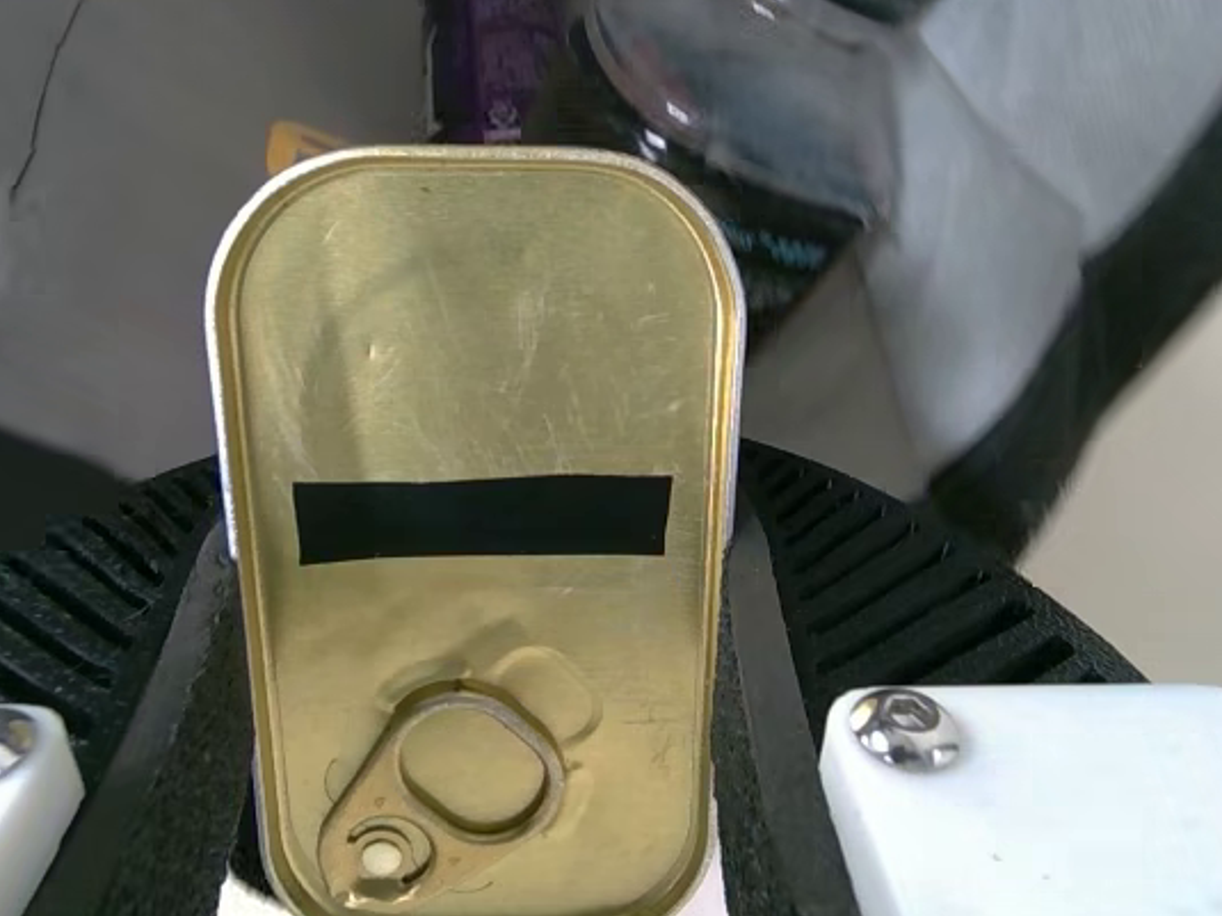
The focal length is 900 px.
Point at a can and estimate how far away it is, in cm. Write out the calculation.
Location: (473, 346)
Endpoints: (234, 549), (722, 549)
Span in pixels = 722 - 234 = 488 px
Real span ≈ 5.1 cm
Distance = focal length × real span / span in pixels = 900 × 5.1 / 488 = 9.4 cm
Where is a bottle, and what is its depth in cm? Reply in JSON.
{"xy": [727, 62], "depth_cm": 17.0}
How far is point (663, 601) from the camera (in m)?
0.10
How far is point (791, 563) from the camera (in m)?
0.09
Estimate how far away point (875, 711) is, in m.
0.06
